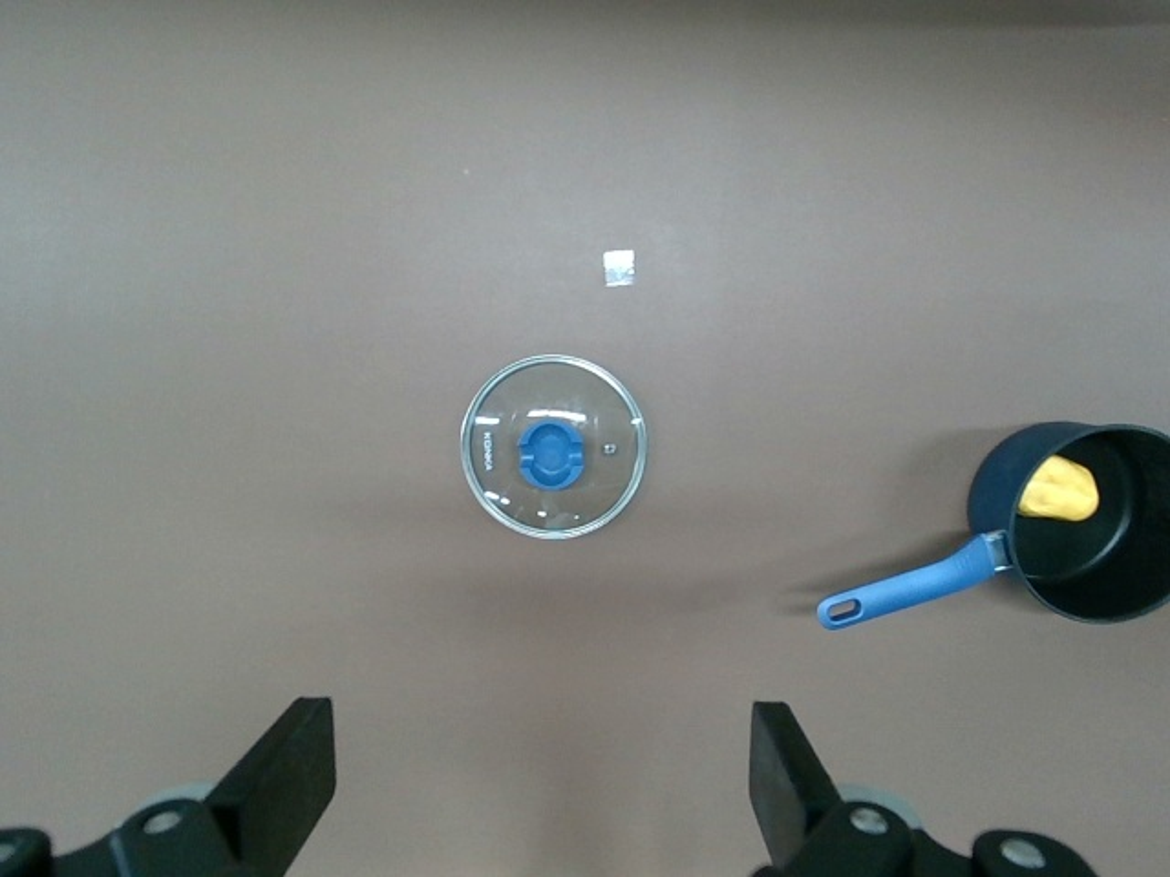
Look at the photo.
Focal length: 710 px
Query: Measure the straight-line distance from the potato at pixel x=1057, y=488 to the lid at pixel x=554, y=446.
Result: About 44.7 cm.
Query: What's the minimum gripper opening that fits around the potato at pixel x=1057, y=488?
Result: About 6.6 cm.
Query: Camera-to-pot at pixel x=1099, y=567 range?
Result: About 66.1 cm.
